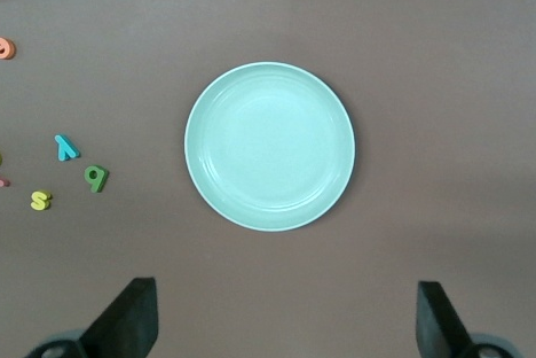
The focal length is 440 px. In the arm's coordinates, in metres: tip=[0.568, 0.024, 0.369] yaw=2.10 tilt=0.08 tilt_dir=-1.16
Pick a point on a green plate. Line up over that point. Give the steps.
Green plate: pixel (269, 146)
Spot straight below the gripper: (332, 147)
Gap right in the image ≈ -0.075 m
Gap up in the image ≈ 0.000 m
Image right, in the arm's axes = (cos(yaw), sin(yaw)) = (cos(2.10), sin(2.10)) = (-0.505, 0.863)
Image up, in the arm's axes = (-sin(yaw), cos(yaw)) = (-0.863, -0.505)
Move = gap right * image right + gap up * image up = -0.075 * (-0.505, 0.863) + 0.000 * (-0.863, -0.505) = (0.038, -0.065) m
Goal = tip + move = (0.568, 0.024) + (0.038, -0.065) = (0.606, -0.041) m
Length of the move = sqrt(0.038^2 + (-0.065)^2) = 0.075 m
Lined up already (within 0.02 m)? 0.075 >= 0.02, so no
